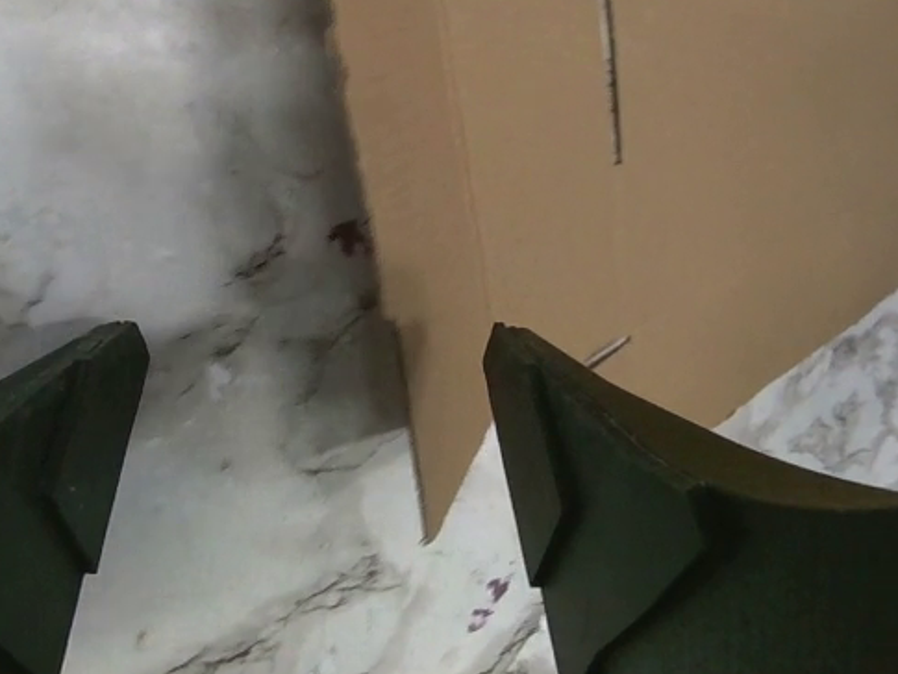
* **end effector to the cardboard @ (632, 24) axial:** 116 millimeters
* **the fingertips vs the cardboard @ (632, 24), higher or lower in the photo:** lower
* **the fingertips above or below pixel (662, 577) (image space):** above
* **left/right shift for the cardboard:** 96 millimeters right
